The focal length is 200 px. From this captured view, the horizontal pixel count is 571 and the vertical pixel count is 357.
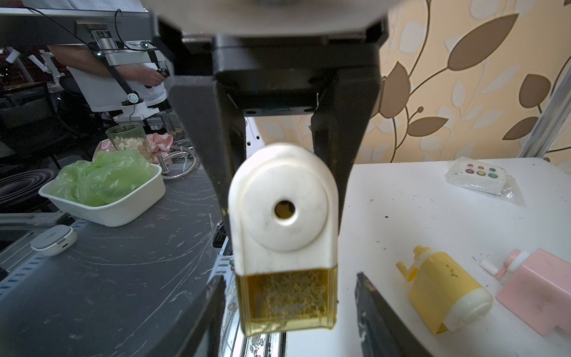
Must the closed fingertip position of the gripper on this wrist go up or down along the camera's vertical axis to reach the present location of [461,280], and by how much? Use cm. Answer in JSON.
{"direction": "down", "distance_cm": 6.1}

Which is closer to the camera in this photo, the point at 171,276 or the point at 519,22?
the point at 171,276

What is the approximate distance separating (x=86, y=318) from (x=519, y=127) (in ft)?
3.544

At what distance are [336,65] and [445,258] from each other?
278 millimetres

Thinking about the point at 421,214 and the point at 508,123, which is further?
the point at 508,123

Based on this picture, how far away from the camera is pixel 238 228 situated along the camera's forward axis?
0.088 m

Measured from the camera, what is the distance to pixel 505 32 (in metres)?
0.482

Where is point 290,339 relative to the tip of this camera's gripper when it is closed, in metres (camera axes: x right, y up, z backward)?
(-0.001, -0.153, -0.171)

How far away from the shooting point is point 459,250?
0.353m

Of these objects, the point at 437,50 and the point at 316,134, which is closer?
the point at 316,134

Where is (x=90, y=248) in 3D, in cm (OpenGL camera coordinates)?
(-41.4, -14.1, -41.3)

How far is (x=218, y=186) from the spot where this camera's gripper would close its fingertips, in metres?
0.059

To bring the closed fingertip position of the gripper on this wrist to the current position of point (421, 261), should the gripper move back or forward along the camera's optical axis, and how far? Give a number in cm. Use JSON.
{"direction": "forward", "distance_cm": 16.7}

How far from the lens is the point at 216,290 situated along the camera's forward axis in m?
0.083

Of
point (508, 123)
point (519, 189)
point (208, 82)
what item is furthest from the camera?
point (508, 123)

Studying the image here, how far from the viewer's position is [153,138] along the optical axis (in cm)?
70.4

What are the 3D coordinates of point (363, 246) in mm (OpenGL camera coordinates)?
(136, -124, -373)

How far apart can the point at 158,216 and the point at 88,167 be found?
0.201m

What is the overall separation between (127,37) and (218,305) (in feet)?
2.718

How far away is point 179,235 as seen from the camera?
42.4 centimetres

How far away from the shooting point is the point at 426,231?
389 mm

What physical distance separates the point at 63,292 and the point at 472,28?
38.80 inches

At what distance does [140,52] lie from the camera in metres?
0.621

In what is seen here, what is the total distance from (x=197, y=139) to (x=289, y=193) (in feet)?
0.161

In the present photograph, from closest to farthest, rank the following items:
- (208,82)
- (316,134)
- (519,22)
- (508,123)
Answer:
(208,82)
(316,134)
(519,22)
(508,123)

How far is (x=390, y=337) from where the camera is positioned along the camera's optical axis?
0.062 metres

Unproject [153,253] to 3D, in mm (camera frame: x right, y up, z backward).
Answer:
(-267, -143, -389)
